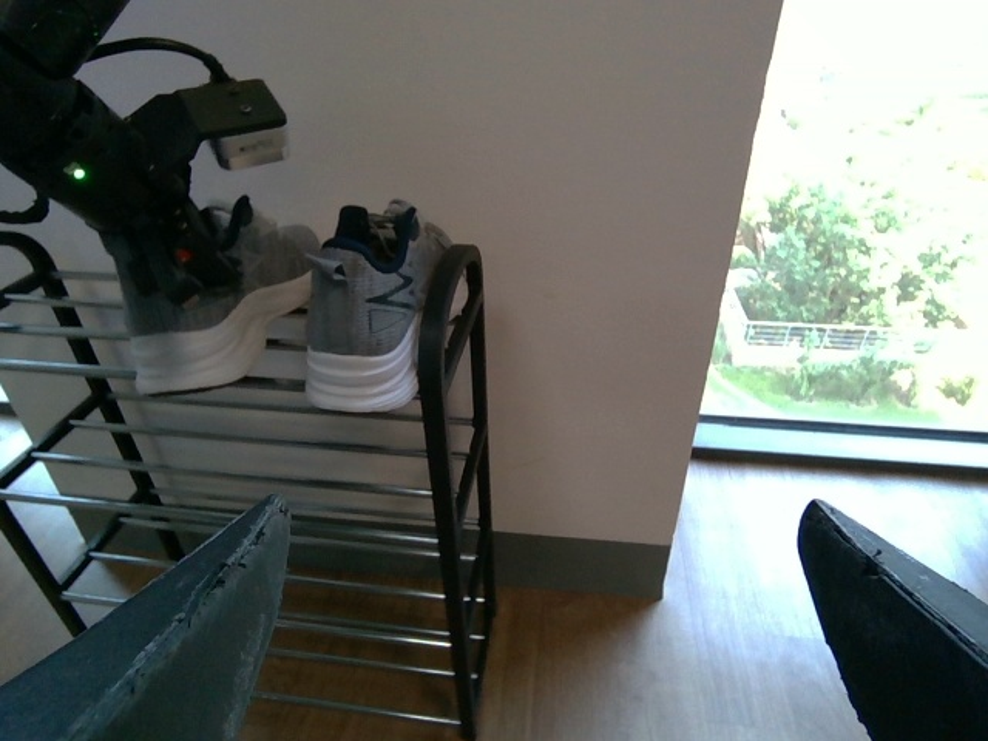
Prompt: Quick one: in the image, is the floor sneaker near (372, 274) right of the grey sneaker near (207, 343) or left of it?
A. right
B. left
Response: A

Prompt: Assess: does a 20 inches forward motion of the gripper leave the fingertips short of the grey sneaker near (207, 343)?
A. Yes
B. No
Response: B

